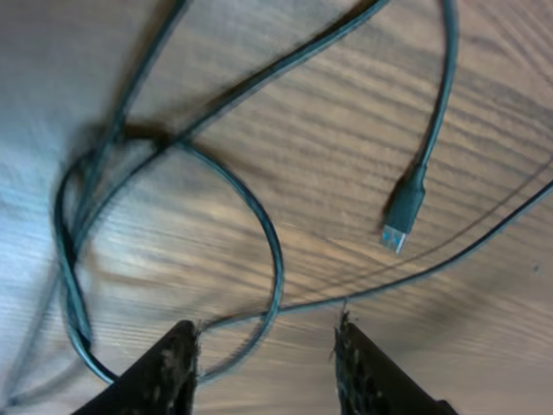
At what distance from the camera does the surface at (134, 68) appear, in centimeters? Digits only.
Answer:
12.8
the depth at the surface at (475, 70), in centimeters? Digits only.
Answer:
17.0
What's the length of the vector from the surface at (179, 248) to the surface at (33, 142), in centimeters? Digits only.
Answer:
7.6
Determine whether the surface at (388, 67) or the surface at (421, 191) is closer to the camera.
Answer:
surface at (388, 67)
Which of the two, the surface at (33, 142) or the surface at (179, 248), is further from the camera?
Answer:
surface at (179, 248)
